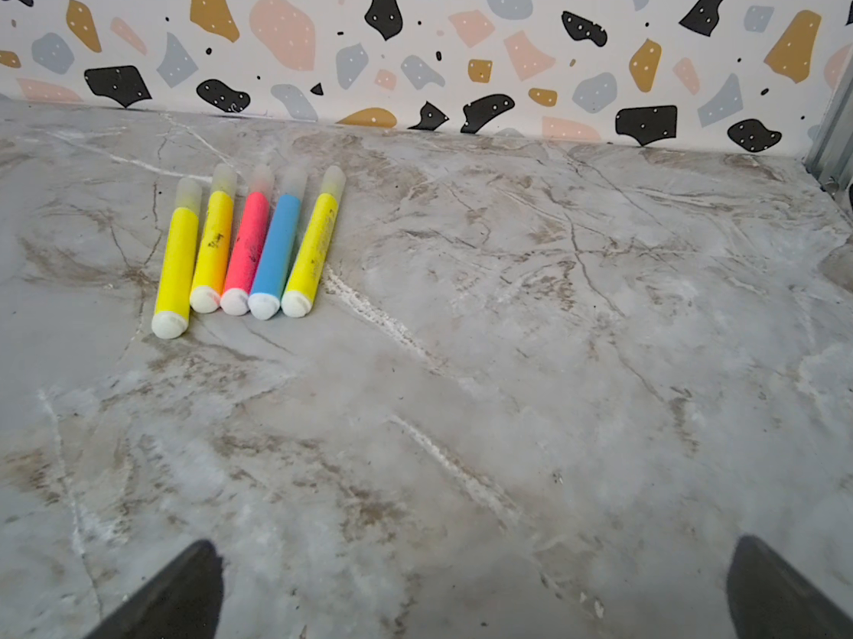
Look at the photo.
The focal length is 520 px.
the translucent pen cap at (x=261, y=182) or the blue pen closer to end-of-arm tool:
the blue pen
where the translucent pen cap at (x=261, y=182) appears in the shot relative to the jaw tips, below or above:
above
